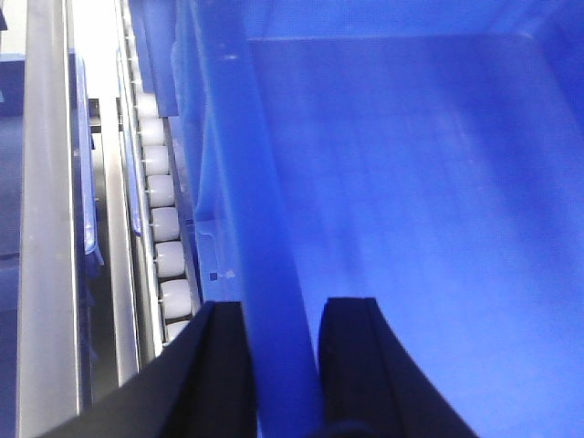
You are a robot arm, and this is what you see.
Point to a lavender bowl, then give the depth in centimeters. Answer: no lavender bowl visible
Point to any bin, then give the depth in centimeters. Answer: (x=411, y=229), 31 centimeters
